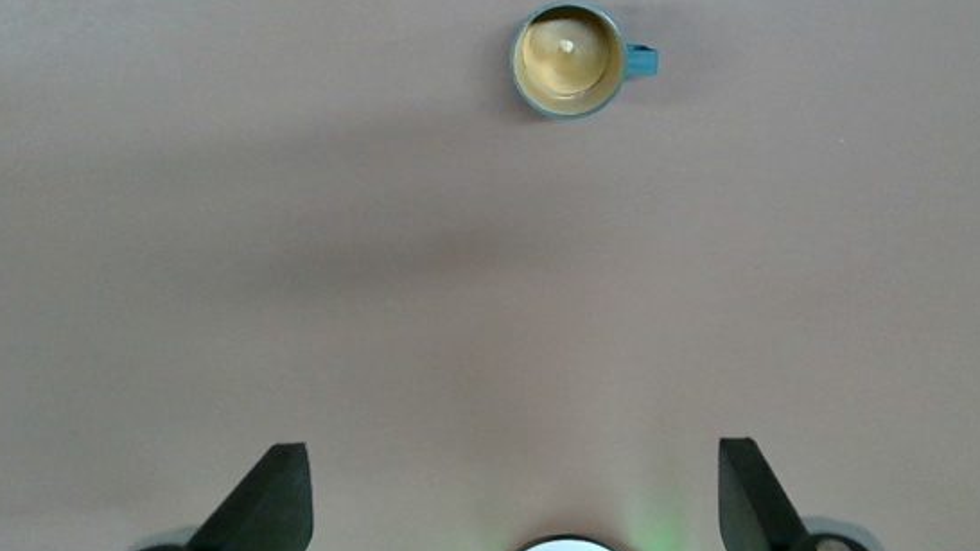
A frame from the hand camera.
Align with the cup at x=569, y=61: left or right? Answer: My answer: right.
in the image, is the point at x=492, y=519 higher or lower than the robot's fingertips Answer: In the image, the point at x=492, y=519 appears lower than the robot's fingertips.
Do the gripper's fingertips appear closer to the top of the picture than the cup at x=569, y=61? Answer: No.
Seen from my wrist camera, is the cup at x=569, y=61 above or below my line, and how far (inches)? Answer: It's 4.9 inches up.
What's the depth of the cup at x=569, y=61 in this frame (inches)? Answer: 22.3 inches or so.
